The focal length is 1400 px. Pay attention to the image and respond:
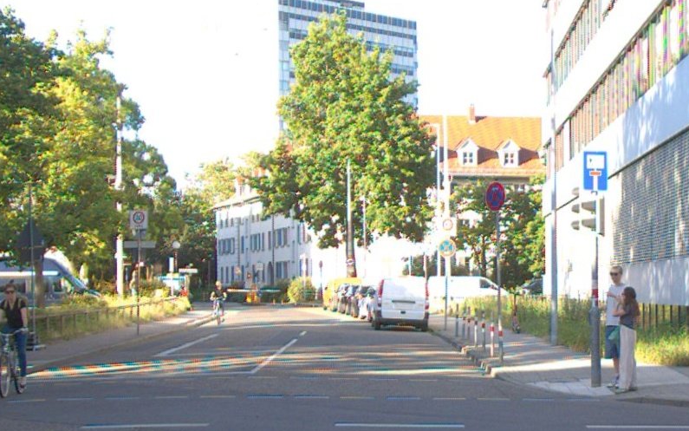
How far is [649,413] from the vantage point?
59.0 feet

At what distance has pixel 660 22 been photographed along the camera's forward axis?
39.8 m

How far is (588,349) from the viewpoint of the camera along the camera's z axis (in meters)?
30.8

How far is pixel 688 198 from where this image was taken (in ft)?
116

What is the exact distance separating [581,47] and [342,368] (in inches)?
1440

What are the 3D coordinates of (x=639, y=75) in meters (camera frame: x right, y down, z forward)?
(9.32, -4.22, 43.79)

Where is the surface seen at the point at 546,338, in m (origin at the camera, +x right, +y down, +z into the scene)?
(5.26, 3.05, 36.14)

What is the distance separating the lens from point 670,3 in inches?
1516

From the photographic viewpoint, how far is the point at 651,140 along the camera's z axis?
40149 millimetres

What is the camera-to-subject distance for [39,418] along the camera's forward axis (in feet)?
58.3

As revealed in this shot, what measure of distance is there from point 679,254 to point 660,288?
7.06 ft

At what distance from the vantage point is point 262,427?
1585 centimetres

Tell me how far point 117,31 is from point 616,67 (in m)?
17.9

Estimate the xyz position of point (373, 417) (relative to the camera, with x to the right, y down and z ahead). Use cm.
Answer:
(35, 235, 1702)

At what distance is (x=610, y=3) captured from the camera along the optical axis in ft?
164

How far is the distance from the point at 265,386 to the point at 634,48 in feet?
86.7
